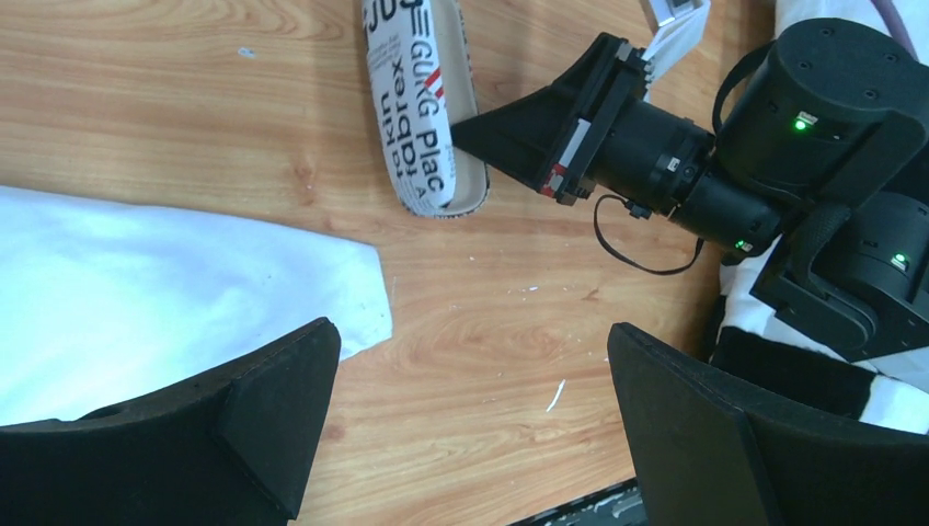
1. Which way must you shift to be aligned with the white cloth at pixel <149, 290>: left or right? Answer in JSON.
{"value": "left"}
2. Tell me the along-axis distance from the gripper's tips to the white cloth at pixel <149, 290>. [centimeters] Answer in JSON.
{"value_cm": 6.0}
